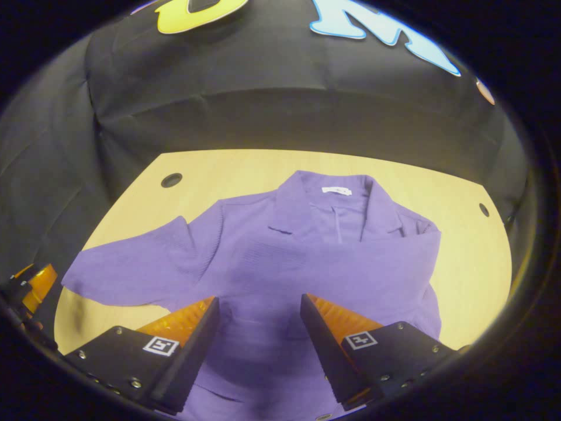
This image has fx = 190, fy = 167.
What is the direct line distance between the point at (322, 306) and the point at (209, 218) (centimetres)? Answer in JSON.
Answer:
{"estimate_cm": 22.7}
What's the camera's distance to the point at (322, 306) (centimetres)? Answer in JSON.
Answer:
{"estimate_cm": 12.0}
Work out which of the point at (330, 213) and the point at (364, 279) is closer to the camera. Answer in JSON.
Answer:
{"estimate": "point at (364, 279)"}
